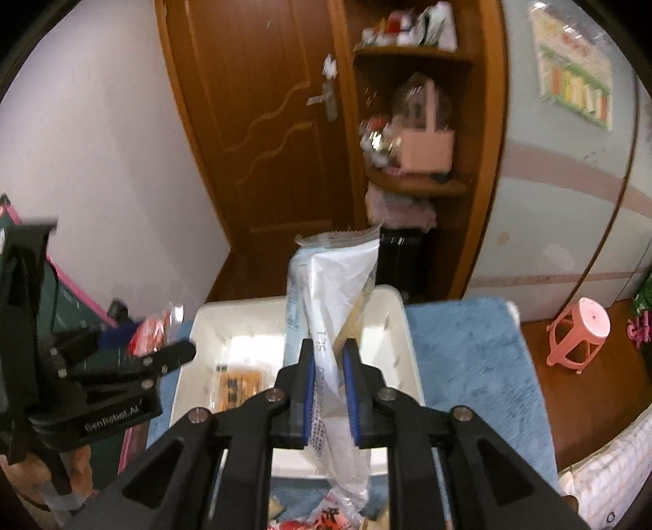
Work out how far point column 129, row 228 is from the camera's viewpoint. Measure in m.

Roughly 0.758 meters from the viewpoint.

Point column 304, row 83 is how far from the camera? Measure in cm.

Roughly 87.2 centimeters.

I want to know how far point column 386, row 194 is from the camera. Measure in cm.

Roughly 103.1 centimeters.

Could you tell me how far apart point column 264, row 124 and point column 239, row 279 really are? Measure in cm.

Around 93.4 centimeters.

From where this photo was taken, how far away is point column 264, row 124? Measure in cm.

I'd say 103.6 centimeters.

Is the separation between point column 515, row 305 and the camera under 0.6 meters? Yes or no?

No.

